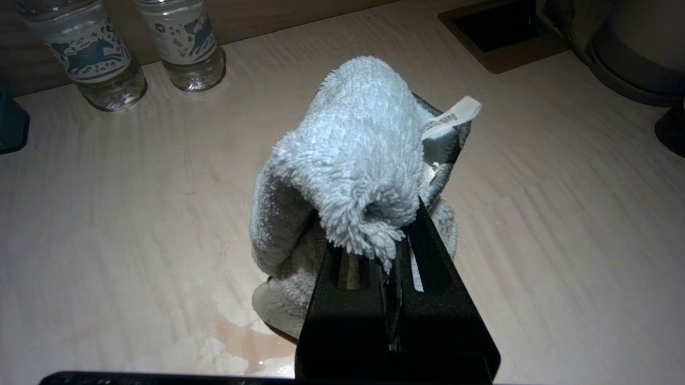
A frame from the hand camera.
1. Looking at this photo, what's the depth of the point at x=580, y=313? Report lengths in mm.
About 303 millimetres
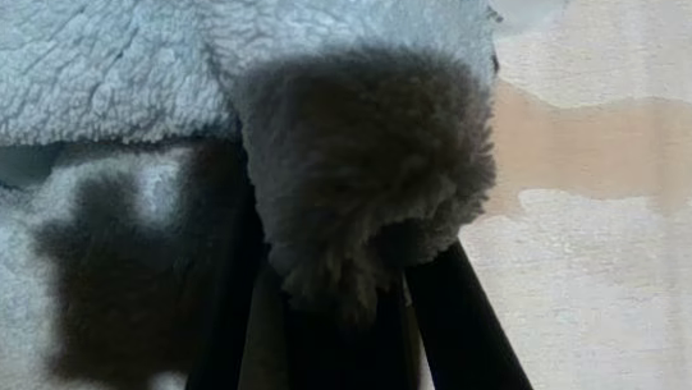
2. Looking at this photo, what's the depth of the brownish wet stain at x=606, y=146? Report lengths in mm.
About 186 millimetres
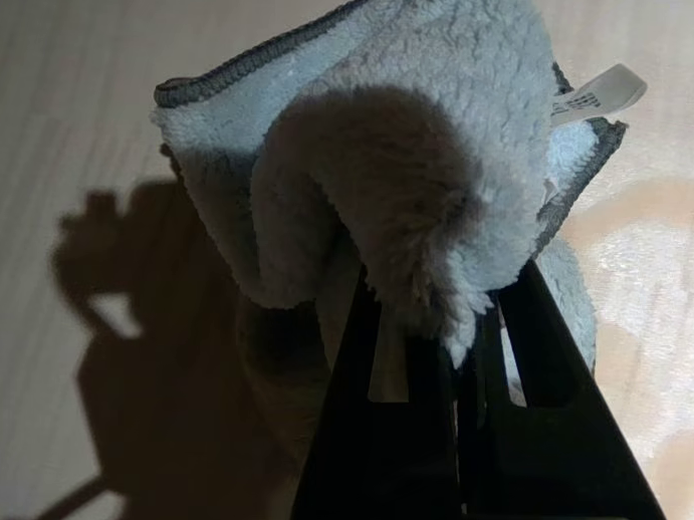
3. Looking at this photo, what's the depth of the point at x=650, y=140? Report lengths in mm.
About 216 millimetres
